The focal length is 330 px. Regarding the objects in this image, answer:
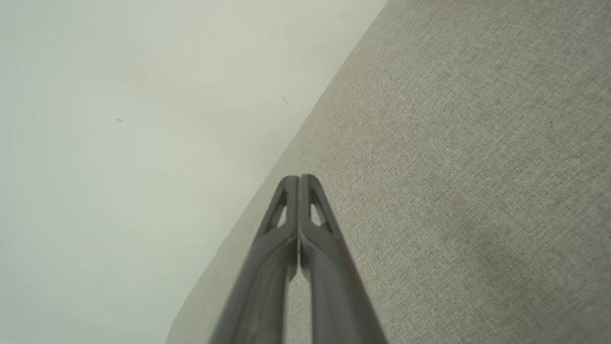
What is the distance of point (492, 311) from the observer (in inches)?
5.64

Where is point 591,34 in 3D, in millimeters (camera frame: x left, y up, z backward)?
(-142, 69, -155)

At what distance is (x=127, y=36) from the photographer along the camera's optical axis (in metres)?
0.54

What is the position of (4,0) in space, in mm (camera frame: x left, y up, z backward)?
(467, 266, -495)

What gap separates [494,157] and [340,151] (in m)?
0.17

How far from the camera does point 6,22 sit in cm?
51.0

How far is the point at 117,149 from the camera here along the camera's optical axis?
632 millimetres

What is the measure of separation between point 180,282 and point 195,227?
18.6cm

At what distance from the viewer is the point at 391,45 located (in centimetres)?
33.4

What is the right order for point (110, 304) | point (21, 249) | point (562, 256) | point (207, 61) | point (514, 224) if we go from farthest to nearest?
point (110, 304) → point (21, 249) → point (207, 61) → point (514, 224) → point (562, 256)

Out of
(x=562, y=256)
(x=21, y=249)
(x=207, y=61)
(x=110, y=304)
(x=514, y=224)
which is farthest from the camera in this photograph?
(x=110, y=304)

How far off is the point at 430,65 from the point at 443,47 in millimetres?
15

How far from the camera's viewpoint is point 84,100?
1.909 ft

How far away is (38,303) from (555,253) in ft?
3.62

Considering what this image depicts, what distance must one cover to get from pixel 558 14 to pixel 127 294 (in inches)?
38.39

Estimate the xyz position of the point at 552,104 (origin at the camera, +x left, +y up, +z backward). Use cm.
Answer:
(-12.3, 3.4, -15.8)

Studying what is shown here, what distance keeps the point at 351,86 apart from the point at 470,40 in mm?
167

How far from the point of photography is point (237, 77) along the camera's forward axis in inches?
22.84

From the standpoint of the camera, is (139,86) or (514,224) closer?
(514,224)

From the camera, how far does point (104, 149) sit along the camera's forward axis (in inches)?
24.85

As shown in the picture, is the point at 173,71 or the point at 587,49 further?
the point at 173,71

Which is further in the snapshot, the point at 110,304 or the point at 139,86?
the point at 110,304

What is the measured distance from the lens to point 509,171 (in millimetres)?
163
